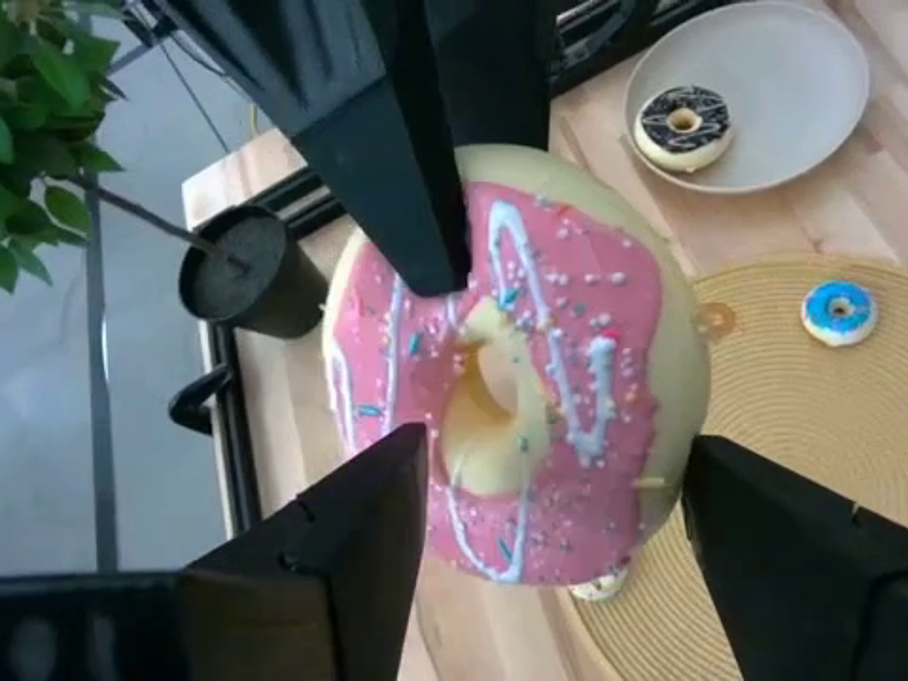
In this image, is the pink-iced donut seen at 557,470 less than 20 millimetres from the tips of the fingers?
yes
